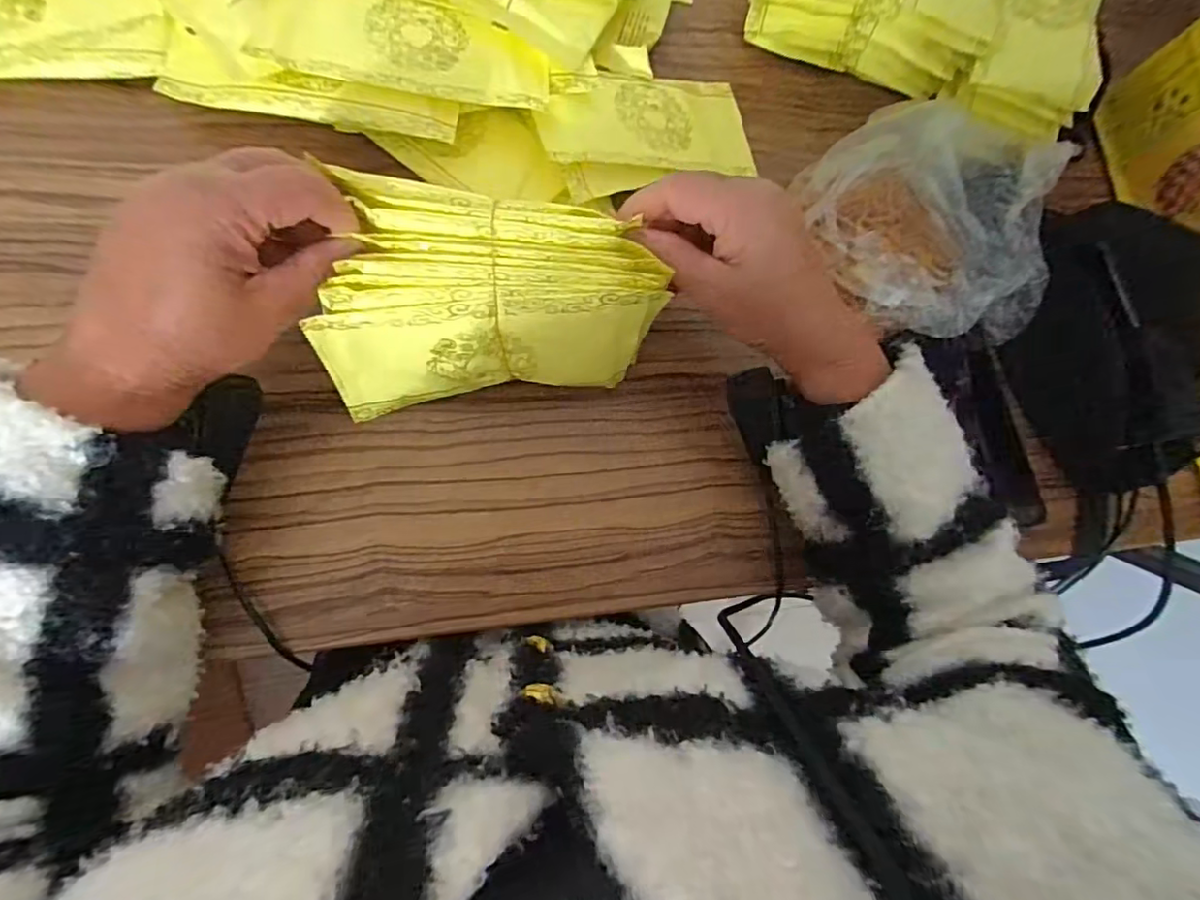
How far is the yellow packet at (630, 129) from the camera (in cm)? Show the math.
Opposite edges: (533, 115), (744, 128)
Physical size: about 15.0 cm
Size in pixels = sqrt((744 - 533)^2 + (128 - 115)^2) = 211 px
Focal length: about 570 px
Depth = focal length * physical size / size in pixels = 570 * 15.0 / 211 = 40.5 cm
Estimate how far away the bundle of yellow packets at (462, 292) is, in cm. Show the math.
Opposite edges: (318, 292), (672, 294)
Physical size: about 20.0 cm
Size in pixels = sqrt((672 - 318)^2 + (294 - 292)^2) = 354 px
Depth = focal length * physical size / size in pixels = 570 * 20.0 / 354 = 32.2 cm
